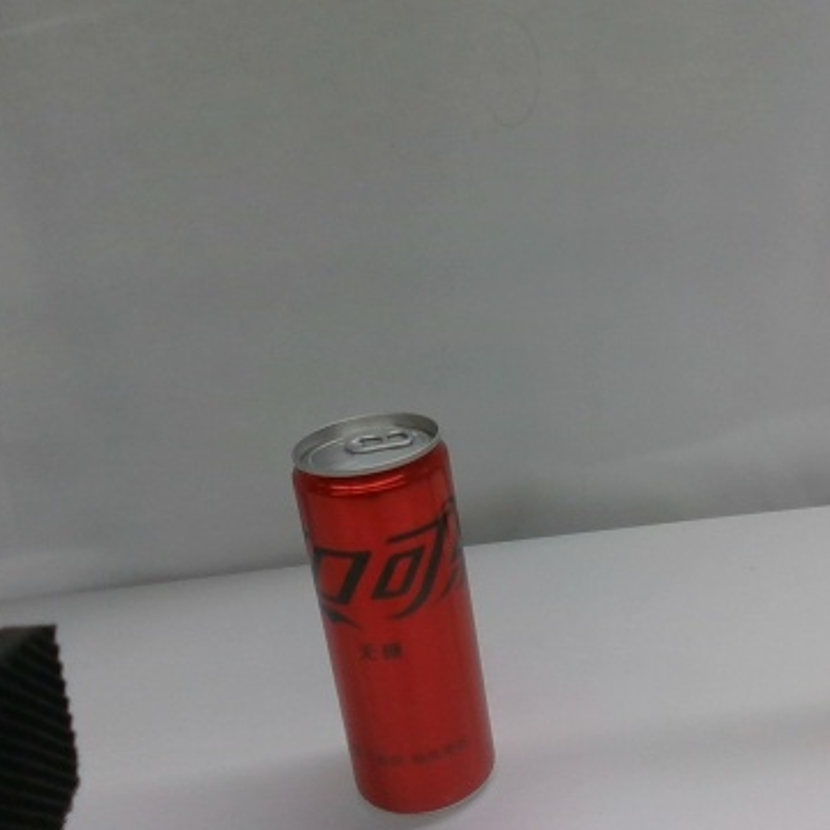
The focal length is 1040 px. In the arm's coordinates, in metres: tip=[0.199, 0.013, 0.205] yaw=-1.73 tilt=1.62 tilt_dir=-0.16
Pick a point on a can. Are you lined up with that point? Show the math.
Can: pixel (397, 609)
Going straight down, the gripper lands: below the image
Error right in the image: about -0.042 m
Error up in the image: about 0.219 m
Image right, in the arm's axes = (cos(yaw), sin(yaw)) = (cos(-1.73), sin(-1.73)) = (-0.159, -0.987)
Image up, in the arm's axes = (-sin(yaw), cos(yaw)) = (0.987, -0.159)
Move = error right * image right + error up * image up = -0.042 * (-0.159, -0.987) + 0.219 * (0.987, -0.159) = (0.223, 0.007) m
New position = tip + move = (0.199, 0.013) + (0.223, 0.007) = (0.422, 0.020) m
Distance to move = sqrt(0.223^2 + 0.007^2) = 0.223 m
Lined up (within 0.02 m)? 0.223 >= 0.02, so no
